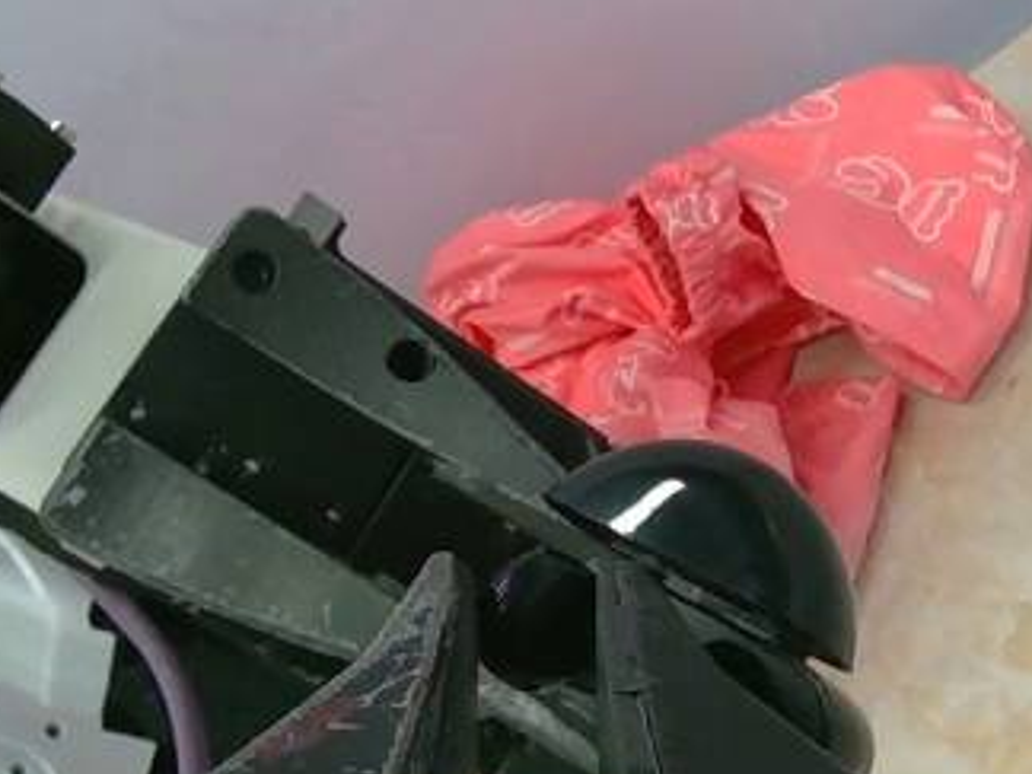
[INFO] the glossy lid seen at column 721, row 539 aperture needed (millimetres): 17
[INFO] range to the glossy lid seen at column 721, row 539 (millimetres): 148
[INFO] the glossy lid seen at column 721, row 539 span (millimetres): 35
